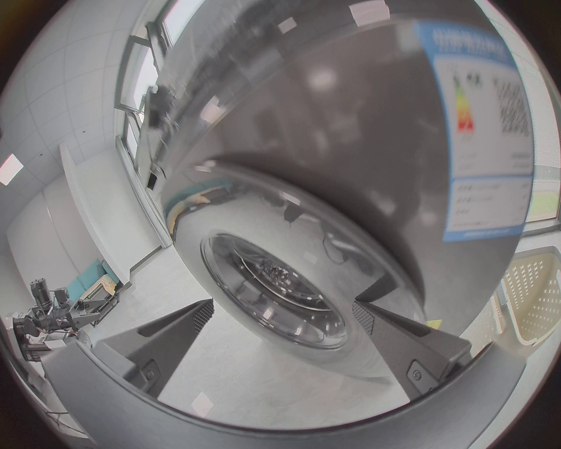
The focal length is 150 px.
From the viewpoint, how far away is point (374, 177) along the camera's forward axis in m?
0.061

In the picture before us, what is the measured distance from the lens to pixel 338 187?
2.83 inches

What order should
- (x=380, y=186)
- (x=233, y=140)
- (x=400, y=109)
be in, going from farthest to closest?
(x=233, y=140) → (x=380, y=186) → (x=400, y=109)

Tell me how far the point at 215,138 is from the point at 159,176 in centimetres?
13.6

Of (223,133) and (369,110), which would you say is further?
(223,133)

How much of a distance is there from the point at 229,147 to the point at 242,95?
33 millimetres

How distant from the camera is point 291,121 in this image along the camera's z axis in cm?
6.5

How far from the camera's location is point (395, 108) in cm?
4.2

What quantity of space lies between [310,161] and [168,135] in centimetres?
13.4

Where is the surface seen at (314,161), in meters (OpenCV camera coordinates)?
(0.016, -0.031, 0.071)

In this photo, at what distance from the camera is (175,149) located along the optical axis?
0.117 meters

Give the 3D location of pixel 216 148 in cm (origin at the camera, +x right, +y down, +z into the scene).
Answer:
(-4.5, -5.3, 9.4)

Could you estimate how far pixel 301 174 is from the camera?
7.7 centimetres

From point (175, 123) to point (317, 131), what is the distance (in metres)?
0.118

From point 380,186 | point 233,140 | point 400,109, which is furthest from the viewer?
point 233,140

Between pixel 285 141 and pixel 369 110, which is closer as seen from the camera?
pixel 369 110

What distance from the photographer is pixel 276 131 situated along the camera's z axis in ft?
0.232

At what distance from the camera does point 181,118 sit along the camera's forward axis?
0.297ft

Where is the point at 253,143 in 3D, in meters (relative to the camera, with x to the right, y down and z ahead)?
(-0.016, -0.046, 0.080)

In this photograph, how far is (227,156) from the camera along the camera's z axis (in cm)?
9.3

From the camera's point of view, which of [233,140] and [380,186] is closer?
[380,186]
